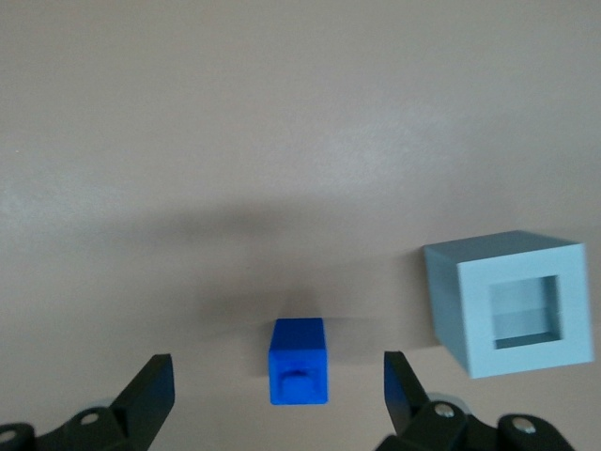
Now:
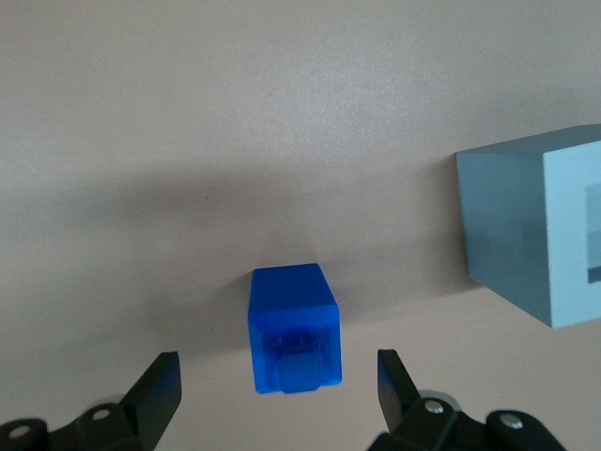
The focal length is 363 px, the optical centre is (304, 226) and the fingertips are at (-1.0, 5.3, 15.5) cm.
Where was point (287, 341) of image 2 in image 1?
[292, 370]
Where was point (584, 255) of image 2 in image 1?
[491, 330]
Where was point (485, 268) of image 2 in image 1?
[442, 331]
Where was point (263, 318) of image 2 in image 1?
[278, 354]
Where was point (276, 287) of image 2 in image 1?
[290, 333]
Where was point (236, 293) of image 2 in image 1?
[263, 334]
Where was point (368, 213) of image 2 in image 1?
[360, 285]
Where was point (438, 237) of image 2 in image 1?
[411, 305]
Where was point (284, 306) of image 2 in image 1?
[292, 347]
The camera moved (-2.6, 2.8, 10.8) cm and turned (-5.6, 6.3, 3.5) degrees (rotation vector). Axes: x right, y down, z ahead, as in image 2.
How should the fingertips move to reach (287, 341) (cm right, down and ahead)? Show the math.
Same point in image 1: (292, 370)
Lens distortion: small
Corrected for the turn = (292, 370) rotated by (5.6, -6.3, -3.5) degrees = (260, 333)
Parallax in x = 260 - 287 = -27 px
Pixels from centre = 260 - 304 = -44 px
Depth = (focal length * move right - pixels from centre * move ahead) / parallax = (363 * (-2.6) - (-44) * 10.8) / (-27) = (-943.8 - (-475.2)) / (-27) = -468.6 / (-27) = 17.4 cm
Right of the camera = (x - centre x) * depth / focal length = (287 - 304) * 17.4 / 363 = -0.8 cm
Down from the camera = (y - centre y) * depth / focal length = (341 - 226) * 17.4 / 363 = 5.5 cm
Offset = (right, down, depth) - fingertips = (-0.8, 5.5, 17.4) - (-1.0, 5.3, 15.5) = (0.2, 0.2, 1.9) cm
Between the fingers? no
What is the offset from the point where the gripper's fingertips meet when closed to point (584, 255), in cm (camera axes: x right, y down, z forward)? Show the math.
Same point in image 1: (491, 330)
Lens distortion: small
Corrected for the turn = (491, 330) rotated by (5.6, -6.3, -3.5) degrees = (444, 279)
Parallax in x = 444 - 584 = -140 px
Pixels from centre = 444 - 304 = 140 px
Depth = (focal length * move right - pixels from centre * move ahead) / parallax = (363 * (-2.6) - 140 * 10.8) / (-140) = (-943.8 - 1512) / (-140) = -2455.8 / (-140) = 17.5 cm
Right of the camera ~ 13.7 cm
Down from the camera ~ 1.4 cm
Offset = (right, down, depth) - fingertips = (13.7, 1.4, 17.5) - (-1.0, 5.3, 15.5) = (14.7, -3.9, 2.0) cm
Between the fingers? no
